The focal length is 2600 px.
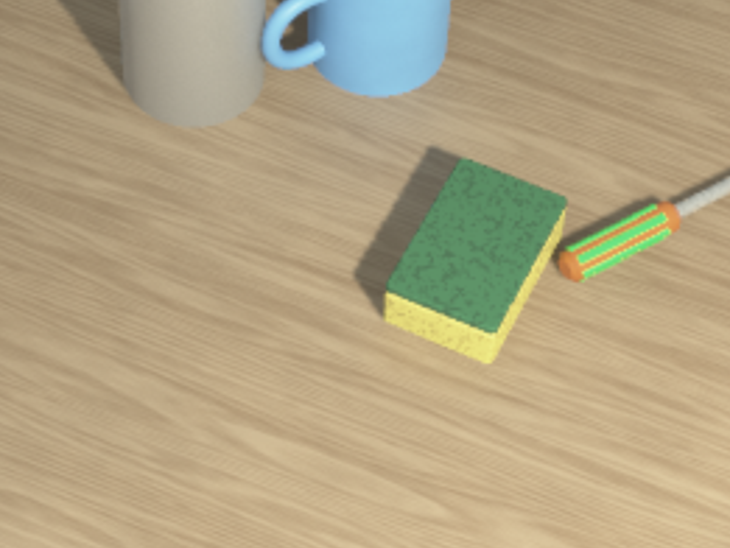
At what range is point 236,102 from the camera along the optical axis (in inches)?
54.31

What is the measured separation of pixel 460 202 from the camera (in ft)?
4.33

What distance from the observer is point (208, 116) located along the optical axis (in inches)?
54.24

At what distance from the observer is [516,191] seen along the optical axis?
4.349 feet

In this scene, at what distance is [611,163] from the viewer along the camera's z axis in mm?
1380
